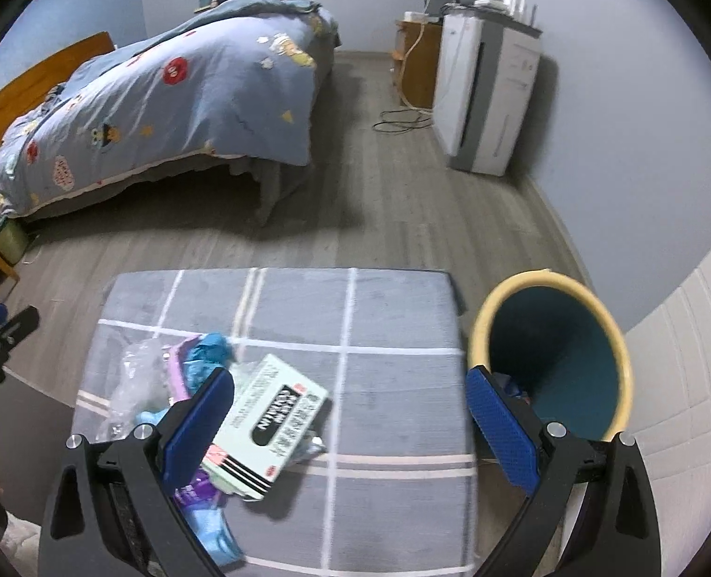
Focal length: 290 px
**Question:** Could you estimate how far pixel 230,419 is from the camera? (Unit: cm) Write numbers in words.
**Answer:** twenty-two centimetres

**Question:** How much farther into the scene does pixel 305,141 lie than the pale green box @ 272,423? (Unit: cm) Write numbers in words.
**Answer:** thirty-seven centimetres

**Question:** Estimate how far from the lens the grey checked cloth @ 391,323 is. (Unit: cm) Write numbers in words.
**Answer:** thirty-two centimetres

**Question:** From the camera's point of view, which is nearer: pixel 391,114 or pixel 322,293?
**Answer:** pixel 322,293

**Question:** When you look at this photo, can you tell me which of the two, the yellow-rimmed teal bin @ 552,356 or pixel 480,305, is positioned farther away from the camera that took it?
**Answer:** pixel 480,305

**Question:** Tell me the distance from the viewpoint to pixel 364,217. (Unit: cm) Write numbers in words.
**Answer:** seventy-six centimetres

